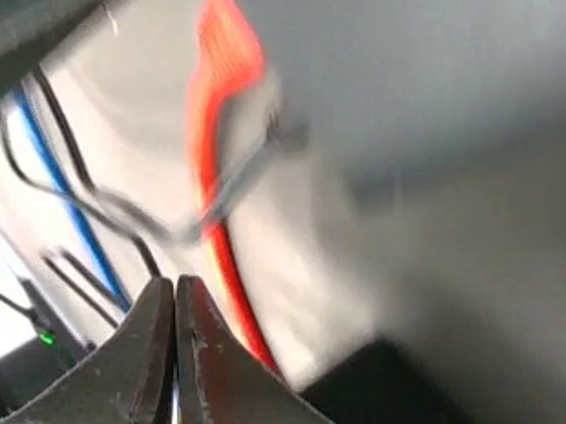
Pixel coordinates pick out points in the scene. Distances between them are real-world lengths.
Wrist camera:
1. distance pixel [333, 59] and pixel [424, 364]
approx. 3.4 inches
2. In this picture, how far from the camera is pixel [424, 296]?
approx. 5.1 inches
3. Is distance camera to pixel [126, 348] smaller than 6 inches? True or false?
true
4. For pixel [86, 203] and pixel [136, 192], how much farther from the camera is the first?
approx. 2.5 inches
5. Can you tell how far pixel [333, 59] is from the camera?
approx. 2.8 inches
